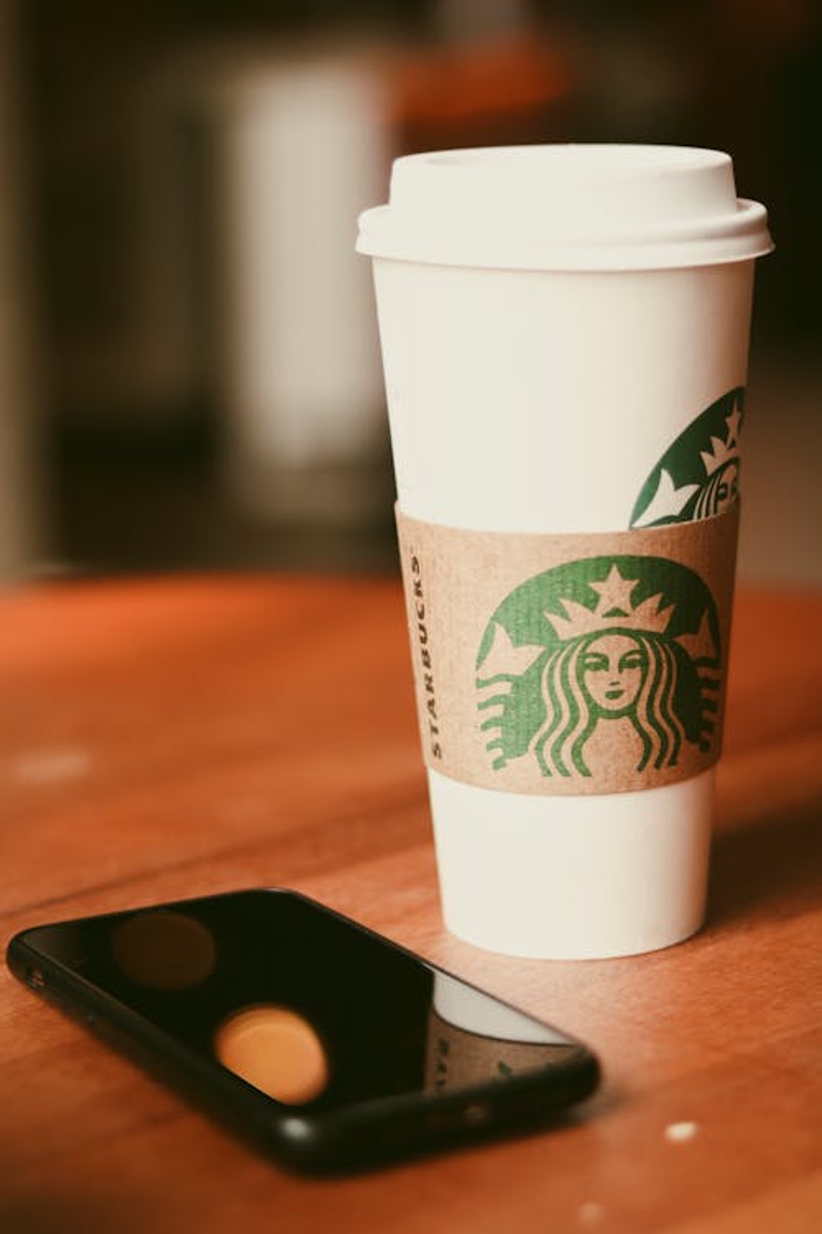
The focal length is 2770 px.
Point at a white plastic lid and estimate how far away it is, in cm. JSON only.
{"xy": [568, 208], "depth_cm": 58.8}
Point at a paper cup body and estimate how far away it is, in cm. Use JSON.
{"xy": [556, 466], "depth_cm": 60.7}
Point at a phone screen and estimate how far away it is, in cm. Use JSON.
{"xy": [300, 999], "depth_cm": 58.9}
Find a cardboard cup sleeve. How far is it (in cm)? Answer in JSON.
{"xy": [571, 652], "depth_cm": 61.5}
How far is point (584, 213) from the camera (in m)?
0.588
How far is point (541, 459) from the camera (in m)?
0.608
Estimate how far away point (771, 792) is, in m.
0.756
